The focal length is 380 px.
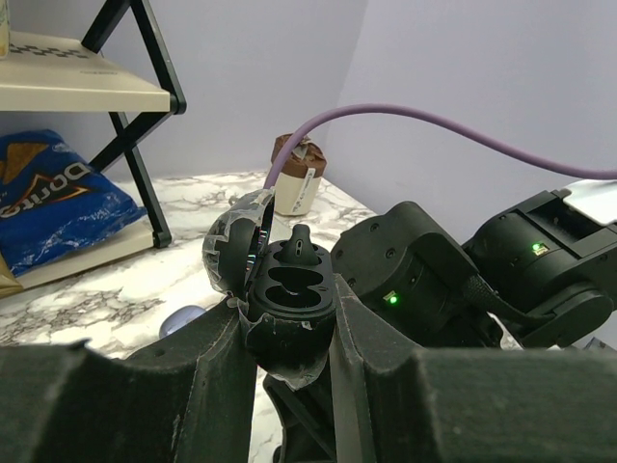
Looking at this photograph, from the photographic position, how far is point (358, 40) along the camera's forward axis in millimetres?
910

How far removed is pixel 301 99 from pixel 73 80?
0.574 m

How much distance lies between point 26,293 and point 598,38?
0.885 m

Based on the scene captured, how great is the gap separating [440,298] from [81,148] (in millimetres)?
653

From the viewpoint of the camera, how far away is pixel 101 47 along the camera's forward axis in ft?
1.898

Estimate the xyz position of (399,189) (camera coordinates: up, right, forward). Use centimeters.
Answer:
(11.1, 21.1, 90.3)

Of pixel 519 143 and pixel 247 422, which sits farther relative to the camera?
pixel 519 143

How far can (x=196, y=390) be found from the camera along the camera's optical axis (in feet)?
0.193

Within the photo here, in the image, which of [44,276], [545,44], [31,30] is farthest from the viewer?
[545,44]

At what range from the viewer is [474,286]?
214 millimetres

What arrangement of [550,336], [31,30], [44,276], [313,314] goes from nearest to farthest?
[313,314] → [550,336] → [44,276] → [31,30]

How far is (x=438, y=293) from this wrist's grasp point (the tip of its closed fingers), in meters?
0.102

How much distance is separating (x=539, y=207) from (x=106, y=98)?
410 millimetres

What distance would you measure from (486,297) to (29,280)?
468 mm

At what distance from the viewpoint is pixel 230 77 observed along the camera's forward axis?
0.747m

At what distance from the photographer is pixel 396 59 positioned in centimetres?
84.7

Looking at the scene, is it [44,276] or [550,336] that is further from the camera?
[44,276]

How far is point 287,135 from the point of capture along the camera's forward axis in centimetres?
73.3

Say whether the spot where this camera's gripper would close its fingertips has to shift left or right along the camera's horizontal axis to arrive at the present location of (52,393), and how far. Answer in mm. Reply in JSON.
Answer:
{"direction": "left", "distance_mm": 16}

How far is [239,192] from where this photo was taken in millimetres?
797

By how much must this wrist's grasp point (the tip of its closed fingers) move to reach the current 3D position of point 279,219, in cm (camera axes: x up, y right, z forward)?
(5.1, -5.6, 59.2)

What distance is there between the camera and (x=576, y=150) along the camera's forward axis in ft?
2.093

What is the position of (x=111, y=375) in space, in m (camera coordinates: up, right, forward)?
(-0.015, -0.022, 0.041)

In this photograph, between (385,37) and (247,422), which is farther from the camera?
(385,37)

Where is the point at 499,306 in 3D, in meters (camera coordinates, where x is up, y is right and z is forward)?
(-0.040, 0.108, 0.214)

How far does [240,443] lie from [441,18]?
0.877 meters

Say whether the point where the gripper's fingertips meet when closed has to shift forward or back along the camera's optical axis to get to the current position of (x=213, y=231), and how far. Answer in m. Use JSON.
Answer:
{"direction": "back", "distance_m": 0.050}
